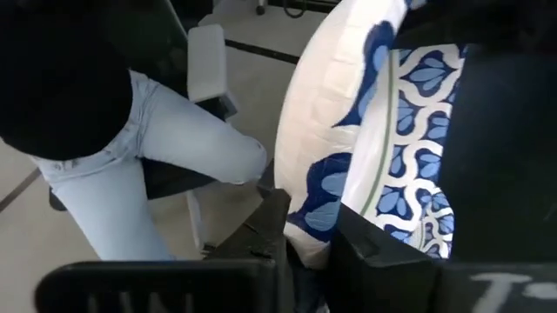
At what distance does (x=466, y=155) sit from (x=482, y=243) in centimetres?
12.1

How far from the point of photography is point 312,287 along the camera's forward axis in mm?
85

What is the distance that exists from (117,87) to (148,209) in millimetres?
332

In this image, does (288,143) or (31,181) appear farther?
(31,181)

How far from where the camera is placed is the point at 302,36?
178.6 cm

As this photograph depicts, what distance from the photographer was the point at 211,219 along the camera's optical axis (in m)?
1.29

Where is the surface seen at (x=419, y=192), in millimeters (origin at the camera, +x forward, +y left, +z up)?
(180, -90, -24)

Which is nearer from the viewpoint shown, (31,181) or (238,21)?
(31,181)

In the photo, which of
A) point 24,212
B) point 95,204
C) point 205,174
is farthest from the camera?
point 24,212

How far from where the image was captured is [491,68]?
0.46m

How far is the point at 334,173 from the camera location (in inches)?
2.96

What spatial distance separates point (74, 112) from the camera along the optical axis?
0.54m

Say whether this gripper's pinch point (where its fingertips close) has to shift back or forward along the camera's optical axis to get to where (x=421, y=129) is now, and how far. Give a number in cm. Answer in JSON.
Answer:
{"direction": "forward", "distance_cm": 6.5}

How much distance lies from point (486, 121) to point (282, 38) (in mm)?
1597

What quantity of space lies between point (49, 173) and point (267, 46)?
57.12 inches

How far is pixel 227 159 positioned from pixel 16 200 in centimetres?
147.7

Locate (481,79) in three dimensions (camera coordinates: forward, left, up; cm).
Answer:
(44.8, -32.7, 12.1)

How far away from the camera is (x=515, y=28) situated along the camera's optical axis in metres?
0.14

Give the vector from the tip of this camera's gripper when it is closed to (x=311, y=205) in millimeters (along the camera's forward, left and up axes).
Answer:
(-32, 1, 5)

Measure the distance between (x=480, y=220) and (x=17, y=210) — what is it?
1970 millimetres

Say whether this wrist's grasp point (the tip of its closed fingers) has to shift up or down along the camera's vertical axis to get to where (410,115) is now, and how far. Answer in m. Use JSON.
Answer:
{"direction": "up", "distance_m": 0.043}

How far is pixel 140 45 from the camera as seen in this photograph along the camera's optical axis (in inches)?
28.26

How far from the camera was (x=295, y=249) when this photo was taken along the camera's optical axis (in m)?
0.08

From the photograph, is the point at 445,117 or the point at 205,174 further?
the point at 205,174

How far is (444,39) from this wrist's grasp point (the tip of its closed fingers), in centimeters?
11.3

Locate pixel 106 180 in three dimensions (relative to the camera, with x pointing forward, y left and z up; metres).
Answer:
(0.672, 0.409, -0.061)

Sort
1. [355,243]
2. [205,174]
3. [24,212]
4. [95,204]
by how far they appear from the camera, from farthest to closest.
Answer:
[24,212] > [205,174] > [95,204] > [355,243]
